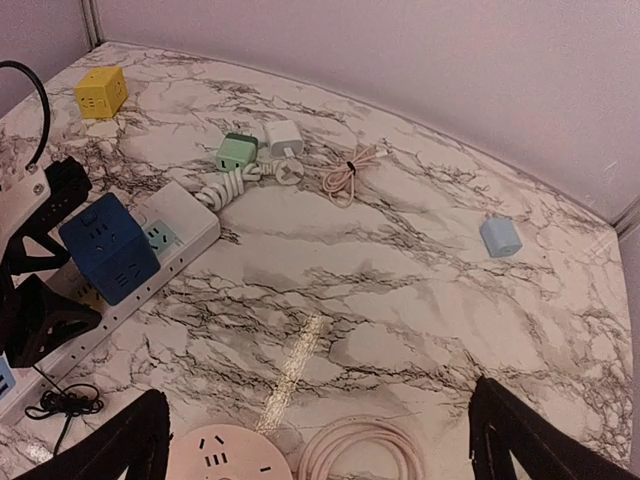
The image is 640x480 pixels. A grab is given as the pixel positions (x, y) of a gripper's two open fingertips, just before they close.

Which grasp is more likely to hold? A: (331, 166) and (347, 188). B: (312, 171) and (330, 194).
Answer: A

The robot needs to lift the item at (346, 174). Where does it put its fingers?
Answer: [[315, 189], [359, 167]]

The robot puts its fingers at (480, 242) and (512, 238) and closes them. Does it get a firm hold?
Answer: Yes

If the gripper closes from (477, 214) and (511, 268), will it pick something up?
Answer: Yes

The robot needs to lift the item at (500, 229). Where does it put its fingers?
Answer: [[492, 215], [501, 270]]

